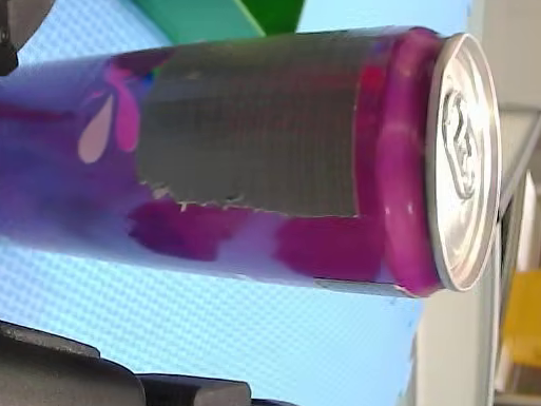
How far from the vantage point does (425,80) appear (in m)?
0.131

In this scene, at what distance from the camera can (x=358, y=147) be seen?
13.0 centimetres

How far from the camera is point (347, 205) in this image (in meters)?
0.133

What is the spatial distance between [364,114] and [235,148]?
0.026 meters

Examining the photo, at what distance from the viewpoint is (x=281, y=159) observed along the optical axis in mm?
138

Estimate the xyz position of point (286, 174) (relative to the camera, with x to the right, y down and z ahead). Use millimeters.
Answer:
(3, -5, 137)

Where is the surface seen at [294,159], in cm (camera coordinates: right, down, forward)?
(0.4, -0.8, 13.6)

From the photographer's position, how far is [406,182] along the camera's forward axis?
5.05 inches

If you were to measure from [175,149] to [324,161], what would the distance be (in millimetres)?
32

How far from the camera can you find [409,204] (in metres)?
0.129

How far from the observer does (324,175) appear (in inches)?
5.27

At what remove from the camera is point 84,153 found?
0.164 m

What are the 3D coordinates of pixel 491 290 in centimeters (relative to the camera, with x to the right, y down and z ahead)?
(43.8, 17.7, 144.3)

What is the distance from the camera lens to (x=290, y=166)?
0.137 metres
